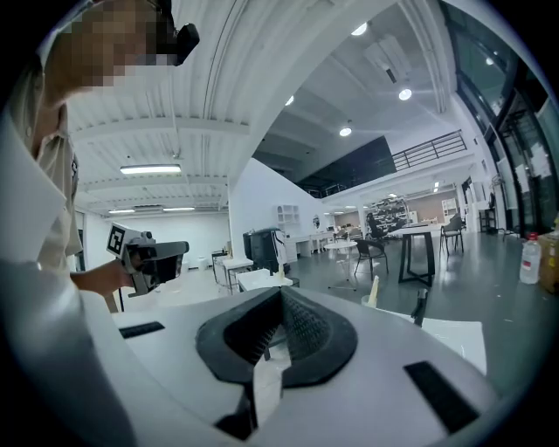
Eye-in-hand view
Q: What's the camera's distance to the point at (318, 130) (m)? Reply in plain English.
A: Measured from the camera, the point at (318, 130) is 6.5 metres away.
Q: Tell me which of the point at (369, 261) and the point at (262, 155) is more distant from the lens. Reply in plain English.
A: Between the point at (262, 155) and the point at (369, 261), the one that lies farther from the camera is the point at (262, 155).
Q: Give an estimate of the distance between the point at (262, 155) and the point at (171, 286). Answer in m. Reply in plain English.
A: The distance of the point at (262, 155) from the point at (171, 286) is about 8.4 metres.
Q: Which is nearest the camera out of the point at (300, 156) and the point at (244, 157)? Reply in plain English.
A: Between the point at (300, 156) and the point at (244, 157), the one more in the foreground is the point at (244, 157).
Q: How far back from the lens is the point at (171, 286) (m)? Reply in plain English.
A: In this image, the depth of the point at (171, 286) is roughly 3.1 metres.
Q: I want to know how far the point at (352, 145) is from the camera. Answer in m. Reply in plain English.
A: The z-distance from the camera to the point at (352, 145) is 6.1 metres.
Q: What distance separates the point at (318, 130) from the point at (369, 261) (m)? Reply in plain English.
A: The point at (318, 130) and the point at (369, 261) sit about 7.2 metres from each other.
